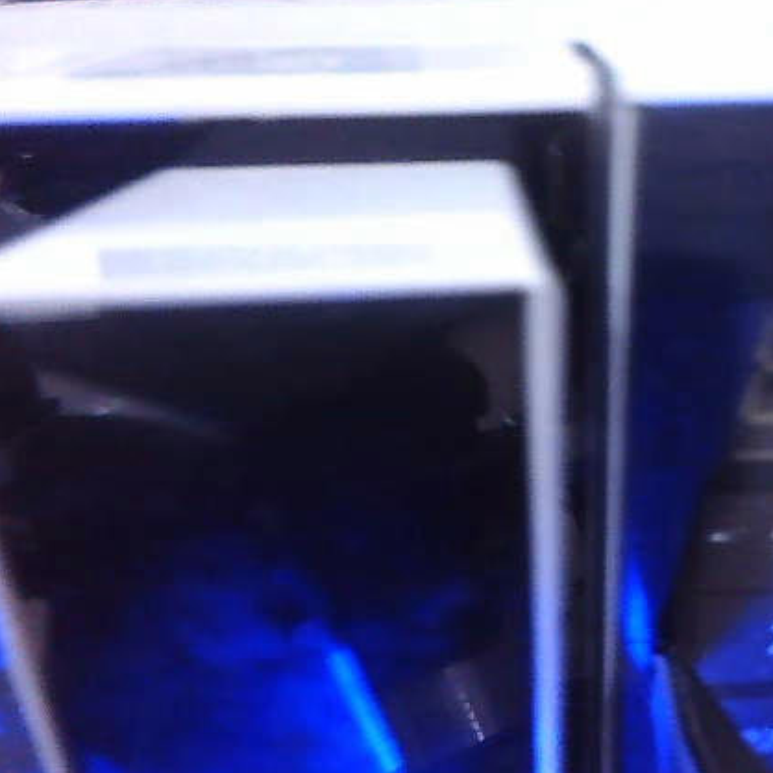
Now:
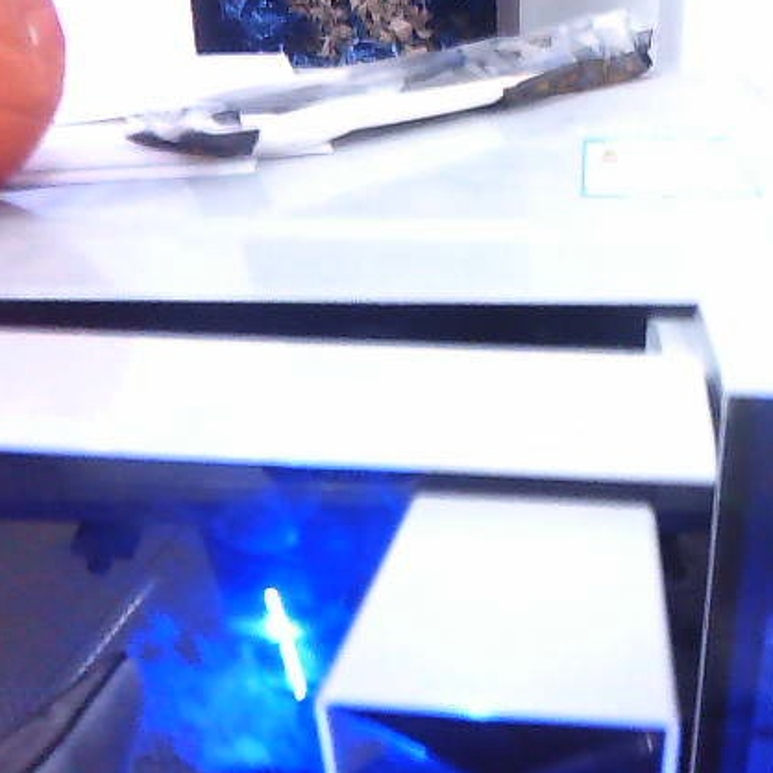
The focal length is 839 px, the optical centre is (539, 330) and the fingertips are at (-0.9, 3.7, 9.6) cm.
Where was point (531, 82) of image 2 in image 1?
out of view
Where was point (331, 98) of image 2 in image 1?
out of view
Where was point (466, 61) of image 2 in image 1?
out of view
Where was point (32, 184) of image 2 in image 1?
out of view
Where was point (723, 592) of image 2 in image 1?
[636, 460]
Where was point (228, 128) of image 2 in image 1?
out of view
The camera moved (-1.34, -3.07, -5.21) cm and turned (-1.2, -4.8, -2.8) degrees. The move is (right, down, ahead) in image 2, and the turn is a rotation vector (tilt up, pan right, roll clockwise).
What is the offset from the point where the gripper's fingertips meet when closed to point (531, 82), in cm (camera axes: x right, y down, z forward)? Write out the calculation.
In image 1: out of view, so can't triangulate
Depth by eye: about 31.4 cm
Right of the camera = (x - centre x) * depth / focal length = (531 - 539) * 31.4 / 839 = -0.3 cm
Down from the camera = (y - centre y) * depth / focal length = (82 - 330) * 31.4 / 839 = -9.3 cm
From the fingertips = (right, down, depth) - fingertips = (-0.3, -9.3, 31.4) - (-0.9, 3.7, 9.6) = (0.6, -13.0, 21.8) cm
Between the fingers? no
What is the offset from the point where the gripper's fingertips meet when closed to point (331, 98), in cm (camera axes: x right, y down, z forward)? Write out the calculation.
In image 1: out of view, so can't triangulate
Depth by eye: about 27.4 cm
Right of the camera = (x - centre x) * depth / focal length = (331 - 539) * 27.4 / 839 = -6.8 cm
Down from the camera = (y - centre y) * depth / focal length = (98 - 330) * 27.4 / 839 = -7.6 cm
From the fingertips = (right, down, depth) - fingertips = (-6.8, -7.6, 27.4) - (-0.9, 3.7, 9.6) = (-5.9, -11.3, 17.8) cm
Between the fingers? no
